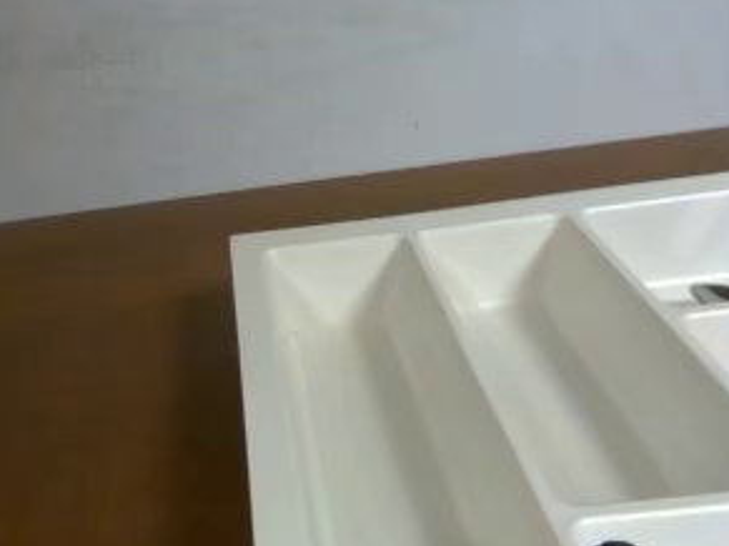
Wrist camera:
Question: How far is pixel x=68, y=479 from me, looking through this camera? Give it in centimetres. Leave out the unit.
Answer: 34.7

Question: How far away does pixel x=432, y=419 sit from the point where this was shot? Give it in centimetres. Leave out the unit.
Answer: 37.6

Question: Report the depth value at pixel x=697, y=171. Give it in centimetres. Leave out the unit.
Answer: 61.0

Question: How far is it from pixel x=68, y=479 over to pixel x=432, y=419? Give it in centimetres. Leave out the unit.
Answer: 16.6

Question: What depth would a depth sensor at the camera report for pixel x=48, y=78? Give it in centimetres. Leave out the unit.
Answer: 55.8

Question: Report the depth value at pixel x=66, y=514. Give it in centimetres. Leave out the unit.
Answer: 32.7

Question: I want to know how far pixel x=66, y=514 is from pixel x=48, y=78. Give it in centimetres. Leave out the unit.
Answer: 35.1

